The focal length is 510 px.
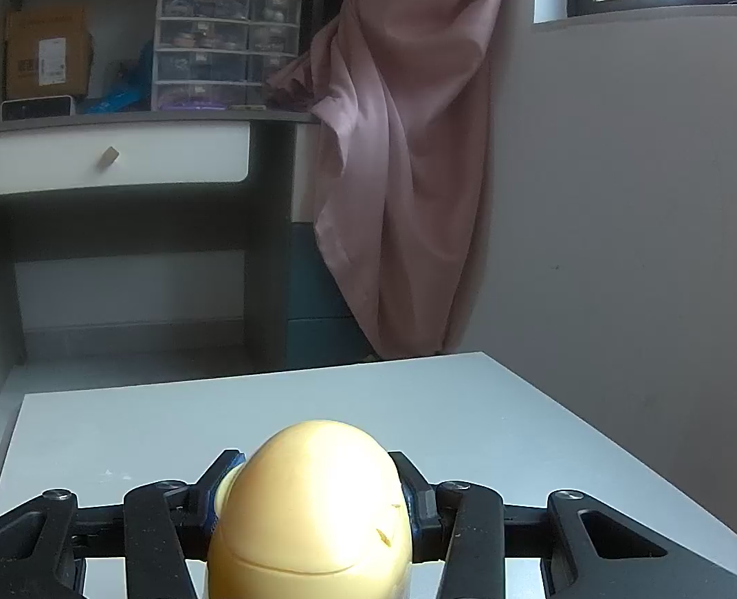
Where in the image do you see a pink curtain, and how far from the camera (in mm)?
[409, 139], 1157 mm

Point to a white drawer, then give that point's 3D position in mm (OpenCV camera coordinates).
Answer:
(113, 166), at (-533, -295, 986)

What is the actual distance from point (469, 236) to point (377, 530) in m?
1.137

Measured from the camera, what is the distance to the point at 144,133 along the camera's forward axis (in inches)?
38.93

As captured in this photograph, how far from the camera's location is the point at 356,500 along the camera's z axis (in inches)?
3.60

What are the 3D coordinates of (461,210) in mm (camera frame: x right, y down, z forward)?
(216, -206, 1176)

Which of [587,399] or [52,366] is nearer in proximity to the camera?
[587,399]

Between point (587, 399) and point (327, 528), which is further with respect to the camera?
point (587, 399)

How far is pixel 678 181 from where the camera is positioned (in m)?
0.725

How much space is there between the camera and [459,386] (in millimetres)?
456

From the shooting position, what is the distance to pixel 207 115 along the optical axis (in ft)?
3.362

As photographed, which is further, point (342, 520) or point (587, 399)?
point (587, 399)

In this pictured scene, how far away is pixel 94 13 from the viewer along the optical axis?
1235 mm

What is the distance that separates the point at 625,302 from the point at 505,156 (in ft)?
1.446

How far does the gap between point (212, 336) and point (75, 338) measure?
474 millimetres

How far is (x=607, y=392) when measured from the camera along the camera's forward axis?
874 mm

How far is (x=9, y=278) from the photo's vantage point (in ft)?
4.401

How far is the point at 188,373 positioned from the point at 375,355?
23.85 inches

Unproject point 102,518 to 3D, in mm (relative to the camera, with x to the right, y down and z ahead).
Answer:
(-52, 43, 86)

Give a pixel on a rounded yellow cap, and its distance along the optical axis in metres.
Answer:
[316,514], 0.087 metres
